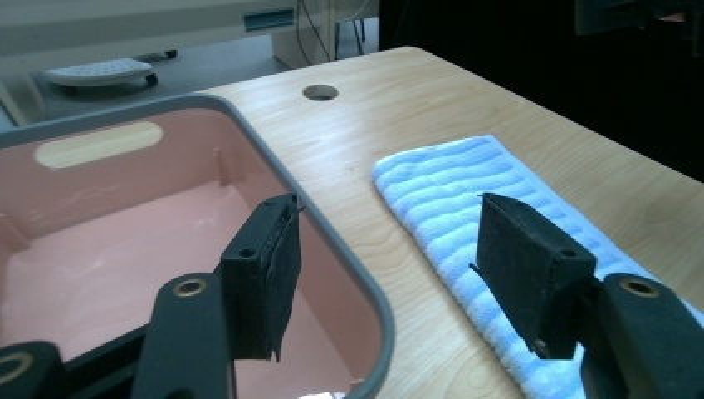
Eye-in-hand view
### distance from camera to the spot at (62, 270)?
Around 26.3 cm.

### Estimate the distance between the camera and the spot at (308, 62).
Around 175.8 cm.

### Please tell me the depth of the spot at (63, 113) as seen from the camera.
Around 147.4 cm.

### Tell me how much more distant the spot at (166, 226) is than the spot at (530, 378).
Around 9.0 cm.

